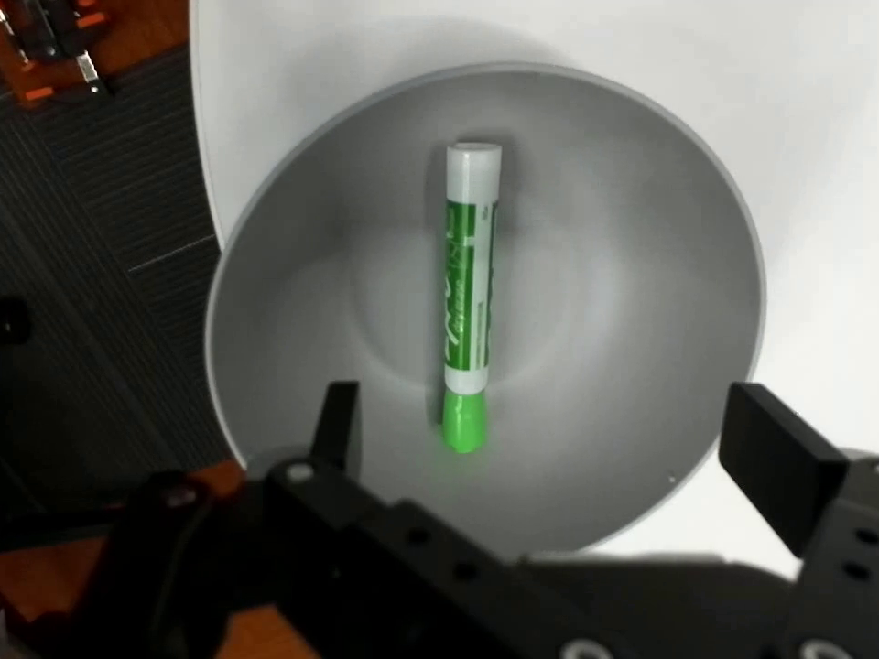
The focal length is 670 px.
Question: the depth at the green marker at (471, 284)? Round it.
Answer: It's roughly 24 centimetres from the lens.

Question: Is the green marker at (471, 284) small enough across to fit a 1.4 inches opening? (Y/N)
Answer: Y

